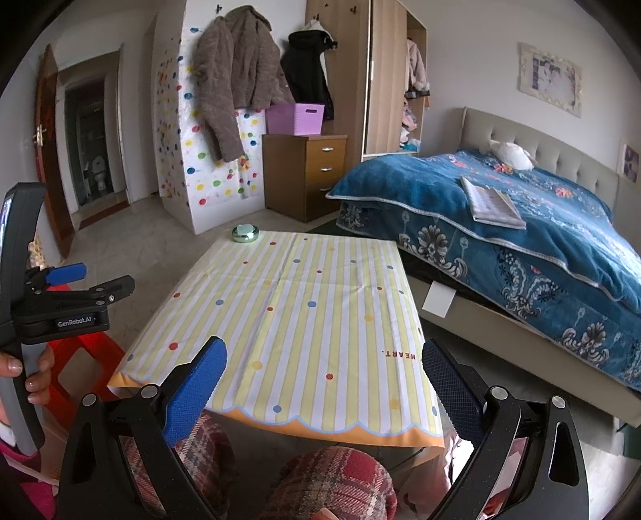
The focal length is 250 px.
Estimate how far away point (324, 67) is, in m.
1.31
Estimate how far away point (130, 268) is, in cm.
116.6
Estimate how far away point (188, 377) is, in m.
0.08
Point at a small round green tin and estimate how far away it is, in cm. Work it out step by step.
Pixel: (245, 233)
Opposite edges: (231, 233), (259, 233)
Size in pixels = 259 - 231 = 28 px
Actual size ~ 6.7 cm
Distance = focal length * actual size / size in pixels = 250 * 6.7 / 28 = 59.8 cm
